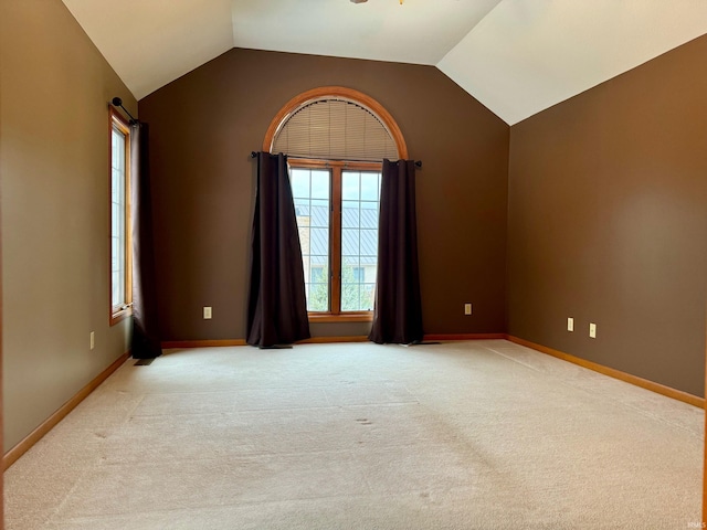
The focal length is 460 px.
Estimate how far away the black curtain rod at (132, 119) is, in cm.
338.3
